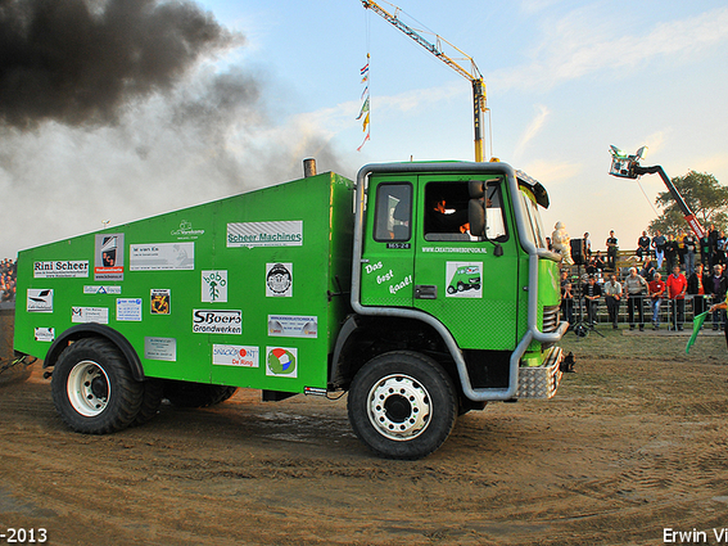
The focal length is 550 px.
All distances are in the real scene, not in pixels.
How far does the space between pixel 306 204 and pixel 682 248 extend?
65.5 feet

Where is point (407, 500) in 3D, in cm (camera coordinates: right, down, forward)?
(34, 178, 430)

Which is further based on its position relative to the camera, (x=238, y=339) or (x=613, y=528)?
(x=238, y=339)

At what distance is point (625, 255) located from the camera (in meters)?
30.0

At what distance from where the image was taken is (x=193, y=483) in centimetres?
467

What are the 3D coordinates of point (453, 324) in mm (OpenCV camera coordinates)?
(842, 481, 5154)

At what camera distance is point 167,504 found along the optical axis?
4208mm

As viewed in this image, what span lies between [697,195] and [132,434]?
2602 inches

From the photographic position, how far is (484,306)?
5084 millimetres

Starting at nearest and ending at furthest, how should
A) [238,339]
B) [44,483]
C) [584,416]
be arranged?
1. [44,483]
2. [238,339]
3. [584,416]

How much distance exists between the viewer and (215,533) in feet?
12.2

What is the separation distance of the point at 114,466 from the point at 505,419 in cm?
446

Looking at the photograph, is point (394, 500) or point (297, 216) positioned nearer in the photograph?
point (394, 500)

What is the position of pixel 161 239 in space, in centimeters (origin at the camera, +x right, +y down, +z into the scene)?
(-229, -38, 615)

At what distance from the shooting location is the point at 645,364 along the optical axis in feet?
36.2

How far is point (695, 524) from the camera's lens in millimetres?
3837

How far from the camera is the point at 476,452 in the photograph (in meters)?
5.51

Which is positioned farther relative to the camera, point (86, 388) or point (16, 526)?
point (86, 388)

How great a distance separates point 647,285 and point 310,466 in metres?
15.4

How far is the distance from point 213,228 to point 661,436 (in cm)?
539

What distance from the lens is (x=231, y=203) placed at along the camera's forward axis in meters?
5.84

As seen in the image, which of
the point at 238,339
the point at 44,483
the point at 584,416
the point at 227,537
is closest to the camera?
the point at 227,537

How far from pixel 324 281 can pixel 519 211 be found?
6.42 ft
